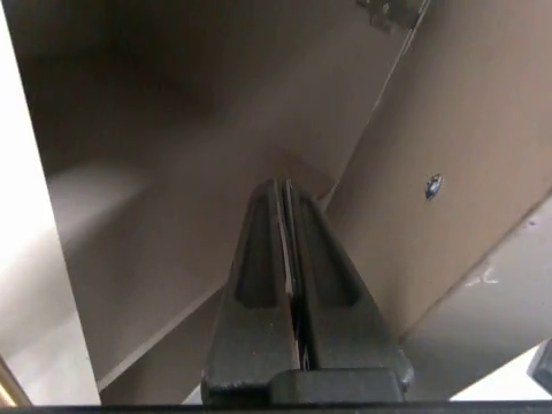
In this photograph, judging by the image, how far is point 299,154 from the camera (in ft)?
1.685

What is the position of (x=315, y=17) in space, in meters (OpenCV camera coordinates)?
(0.045, -0.218, 0.434)

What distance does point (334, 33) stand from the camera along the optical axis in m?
0.430

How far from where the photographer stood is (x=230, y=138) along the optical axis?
1.685ft

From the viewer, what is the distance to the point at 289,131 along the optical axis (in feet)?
1.679

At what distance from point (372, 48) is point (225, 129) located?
216mm

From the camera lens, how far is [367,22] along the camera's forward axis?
0.406 metres

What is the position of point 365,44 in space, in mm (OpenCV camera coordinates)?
(97, -179, 417)

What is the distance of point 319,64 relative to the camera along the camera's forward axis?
45.4 centimetres

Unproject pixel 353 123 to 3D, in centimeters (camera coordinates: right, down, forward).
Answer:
(9.3, -10.1, 45.9)

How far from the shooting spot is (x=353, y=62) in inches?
17.00

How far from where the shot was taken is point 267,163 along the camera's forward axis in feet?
1.605

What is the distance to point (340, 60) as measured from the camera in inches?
17.25
